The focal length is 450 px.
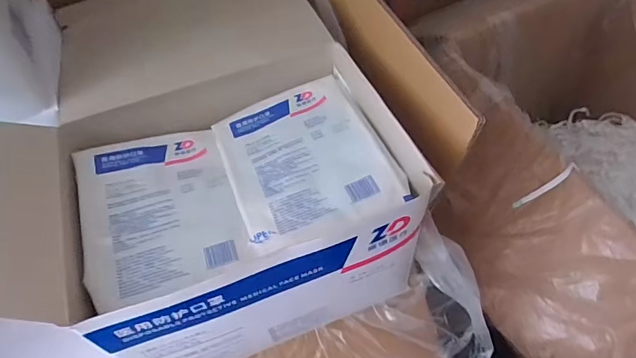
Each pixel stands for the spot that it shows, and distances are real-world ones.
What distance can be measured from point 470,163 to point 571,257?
16.5cm

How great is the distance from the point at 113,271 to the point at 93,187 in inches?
3.28

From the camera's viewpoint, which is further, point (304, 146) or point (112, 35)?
point (112, 35)

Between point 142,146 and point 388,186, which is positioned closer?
point 388,186

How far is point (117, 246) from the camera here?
0.341m

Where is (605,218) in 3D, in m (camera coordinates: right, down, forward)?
(0.318, 0.044, 0.493)

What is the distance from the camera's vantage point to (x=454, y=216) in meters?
0.610

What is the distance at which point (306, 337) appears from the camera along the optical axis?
454 millimetres

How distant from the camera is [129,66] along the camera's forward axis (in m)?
0.458

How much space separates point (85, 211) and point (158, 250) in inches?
2.92

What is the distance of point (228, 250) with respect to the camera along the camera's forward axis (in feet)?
1.121

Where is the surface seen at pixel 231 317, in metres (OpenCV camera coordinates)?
(-0.068, 0.108, 0.348)

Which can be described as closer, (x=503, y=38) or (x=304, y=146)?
(x=304, y=146)

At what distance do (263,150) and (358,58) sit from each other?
13.9 centimetres

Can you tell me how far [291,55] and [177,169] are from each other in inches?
6.49

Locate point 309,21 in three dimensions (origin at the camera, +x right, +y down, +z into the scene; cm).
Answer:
(-0.9, -16.4, 46.4)

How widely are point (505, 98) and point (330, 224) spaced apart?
367 millimetres

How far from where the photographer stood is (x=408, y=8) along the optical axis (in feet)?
2.829

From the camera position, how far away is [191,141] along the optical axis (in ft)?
1.377

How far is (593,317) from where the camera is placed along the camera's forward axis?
1.625ft

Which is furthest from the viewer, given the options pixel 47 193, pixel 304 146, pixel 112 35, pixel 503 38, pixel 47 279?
pixel 503 38

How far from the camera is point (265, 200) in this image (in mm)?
364

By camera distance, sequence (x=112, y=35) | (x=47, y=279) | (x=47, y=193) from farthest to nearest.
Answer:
(x=112, y=35)
(x=47, y=193)
(x=47, y=279)
